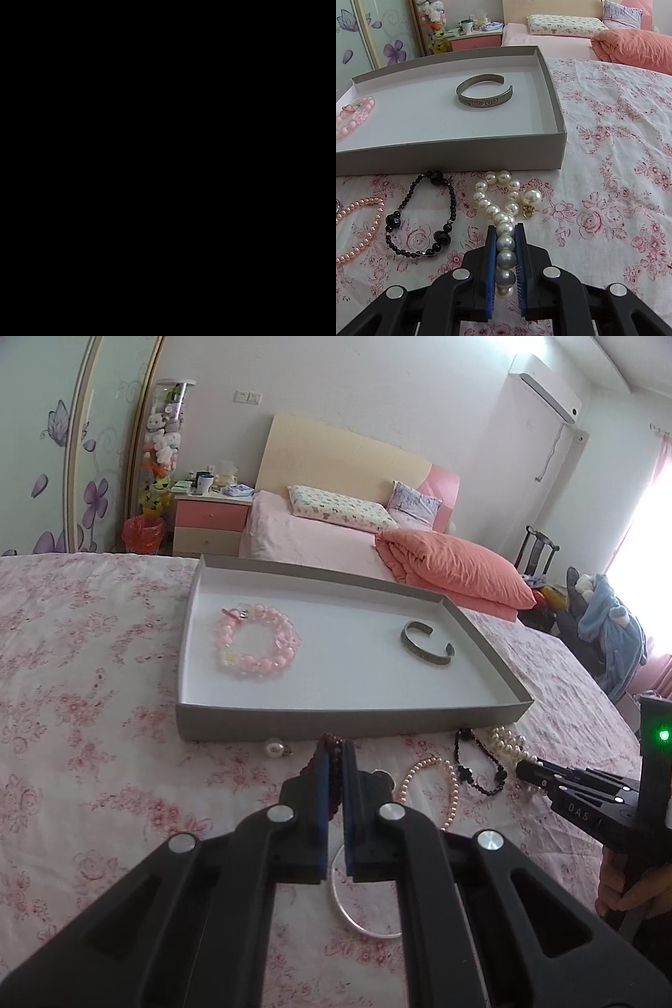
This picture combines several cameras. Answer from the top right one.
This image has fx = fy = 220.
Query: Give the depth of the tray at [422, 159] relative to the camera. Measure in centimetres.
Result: 15.2 centimetres.
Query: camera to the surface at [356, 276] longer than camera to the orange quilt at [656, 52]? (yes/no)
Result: No.
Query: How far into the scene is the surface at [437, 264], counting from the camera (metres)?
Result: 0.118 metres.
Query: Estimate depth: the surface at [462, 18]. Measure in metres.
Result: 1.734 metres.
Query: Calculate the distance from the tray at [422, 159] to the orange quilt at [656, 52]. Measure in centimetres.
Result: 115.1 centimetres.
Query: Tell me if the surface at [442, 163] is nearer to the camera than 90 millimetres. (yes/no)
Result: No.
